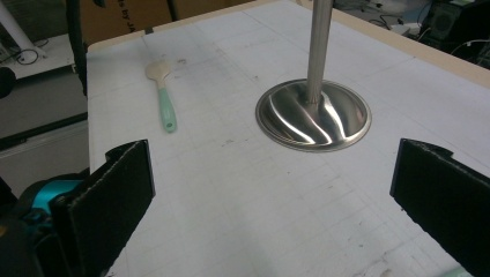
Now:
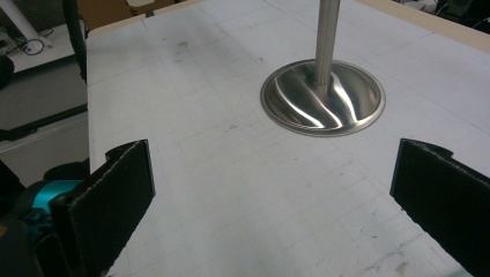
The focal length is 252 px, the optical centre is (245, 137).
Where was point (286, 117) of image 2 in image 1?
[279, 133]
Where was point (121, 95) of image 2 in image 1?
[121, 108]
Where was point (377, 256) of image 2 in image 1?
[363, 264]
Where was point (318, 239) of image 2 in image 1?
[309, 248]
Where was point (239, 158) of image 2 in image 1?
[235, 171]
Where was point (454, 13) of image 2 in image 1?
[436, 37]
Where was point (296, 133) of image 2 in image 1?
[288, 148]
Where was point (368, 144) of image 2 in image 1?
[355, 160]
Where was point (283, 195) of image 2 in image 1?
[277, 206]
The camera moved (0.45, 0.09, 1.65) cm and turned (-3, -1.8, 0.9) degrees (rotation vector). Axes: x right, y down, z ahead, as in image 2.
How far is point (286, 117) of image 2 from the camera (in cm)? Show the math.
Match in image 1: (279, 133)
Lens distortion: small
Without the rotation = (279, 133) rotated by (3, 1.8, -0.9) degrees = (287, 119)
Shift in y = 119 - 117 = 2 px, too small to triangulate
Depth by eye: about 28.5 cm
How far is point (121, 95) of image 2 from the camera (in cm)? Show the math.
Match in image 1: (121, 108)
Lens distortion: small
Without the rotation = (121, 108) rotated by (3, 1.8, -0.9) degrees = (129, 97)
Shift in x = 129 - 121 = 8 px, too small to triangulate
Depth by eye: about 36.4 cm
